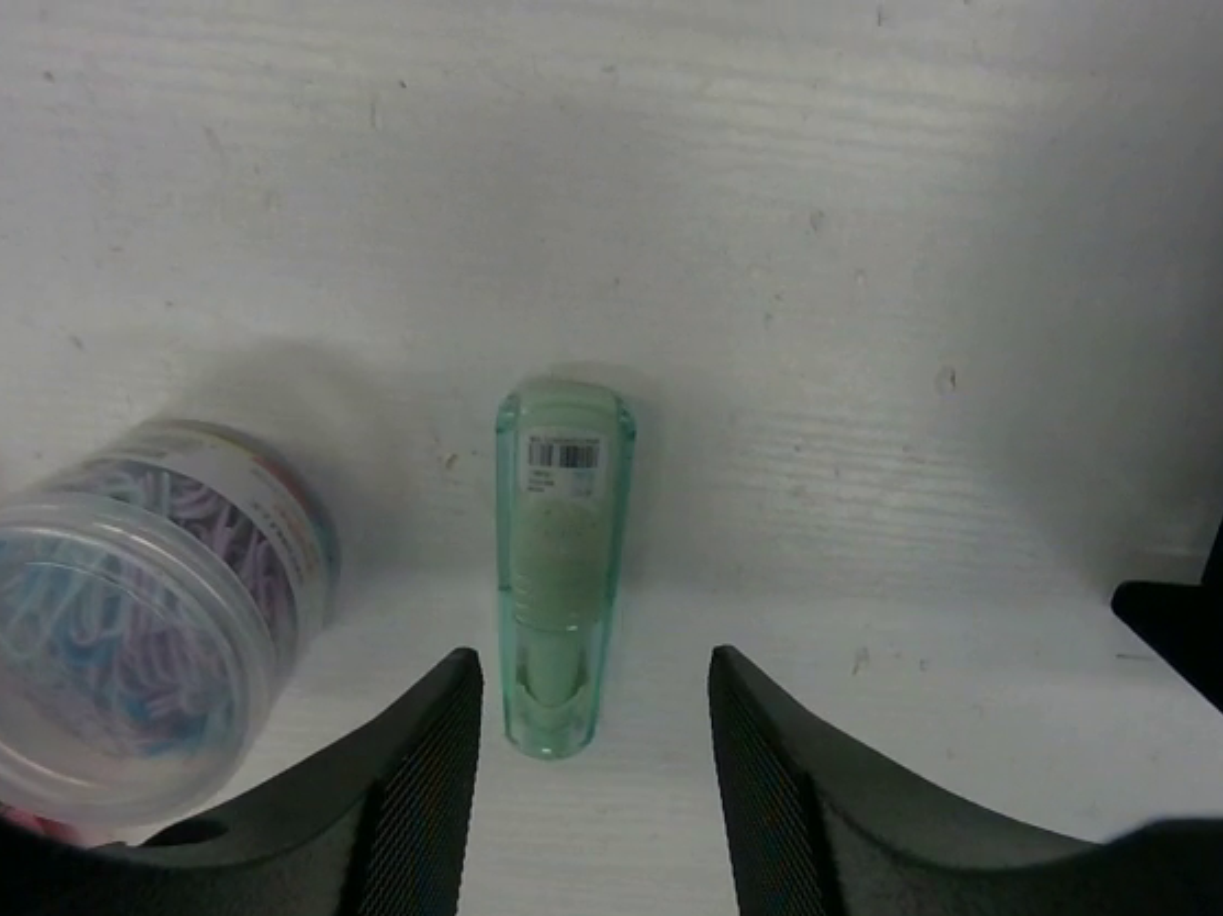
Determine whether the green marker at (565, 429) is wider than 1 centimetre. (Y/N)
Y
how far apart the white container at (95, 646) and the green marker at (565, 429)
3.4 inches
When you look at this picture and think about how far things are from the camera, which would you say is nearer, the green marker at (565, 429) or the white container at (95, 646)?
the white container
